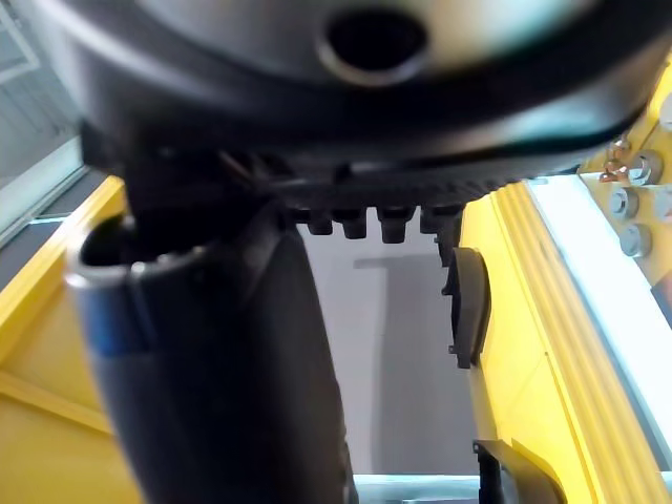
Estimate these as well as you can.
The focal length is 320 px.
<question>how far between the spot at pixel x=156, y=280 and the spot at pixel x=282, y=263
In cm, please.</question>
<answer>roughly 2.4 cm</answer>
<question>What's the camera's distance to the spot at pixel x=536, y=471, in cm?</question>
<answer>roughly 26.7 cm</answer>
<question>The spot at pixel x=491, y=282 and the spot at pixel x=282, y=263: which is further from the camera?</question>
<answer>the spot at pixel x=491, y=282</answer>
